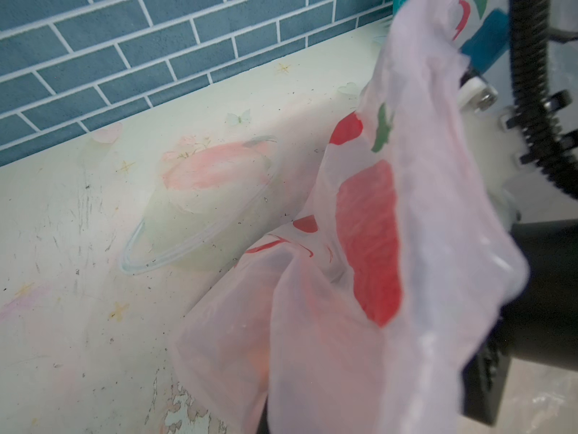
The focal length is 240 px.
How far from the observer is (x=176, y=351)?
239 mm

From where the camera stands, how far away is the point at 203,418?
0.705 feet

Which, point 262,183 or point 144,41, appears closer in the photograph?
point 262,183

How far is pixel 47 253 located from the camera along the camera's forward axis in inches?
12.35

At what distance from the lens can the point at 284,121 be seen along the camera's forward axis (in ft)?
1.333

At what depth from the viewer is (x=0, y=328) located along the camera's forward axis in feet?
0.875

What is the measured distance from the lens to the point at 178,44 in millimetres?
437

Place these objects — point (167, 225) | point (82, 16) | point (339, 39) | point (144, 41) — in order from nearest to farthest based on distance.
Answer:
point (167, 225) → point (82, 16) → point (144, 41) → point (339, 39)

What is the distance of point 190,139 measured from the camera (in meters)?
0.401

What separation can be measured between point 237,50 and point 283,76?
0.360ft

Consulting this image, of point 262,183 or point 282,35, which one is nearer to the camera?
point 262,183

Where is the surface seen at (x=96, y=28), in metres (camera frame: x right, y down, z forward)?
(-0.285, -0.259, 0.375)

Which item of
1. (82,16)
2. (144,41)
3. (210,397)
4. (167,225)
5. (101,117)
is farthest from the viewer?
(101,117)

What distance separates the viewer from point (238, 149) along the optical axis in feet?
1.251

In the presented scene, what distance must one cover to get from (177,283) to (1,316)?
211 millimetres

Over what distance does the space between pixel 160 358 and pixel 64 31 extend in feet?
1.451

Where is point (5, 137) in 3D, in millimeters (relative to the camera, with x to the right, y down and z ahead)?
(-461, -120, 398)

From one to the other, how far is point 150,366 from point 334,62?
0.528 meters

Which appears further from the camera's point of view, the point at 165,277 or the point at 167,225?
the point at 167,225

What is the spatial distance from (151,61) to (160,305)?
0.392 meters

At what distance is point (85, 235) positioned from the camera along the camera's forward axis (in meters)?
0.324

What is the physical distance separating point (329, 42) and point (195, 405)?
0.595 m

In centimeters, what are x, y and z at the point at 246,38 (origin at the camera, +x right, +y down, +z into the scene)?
(-8.2, -31.4, 48.3)
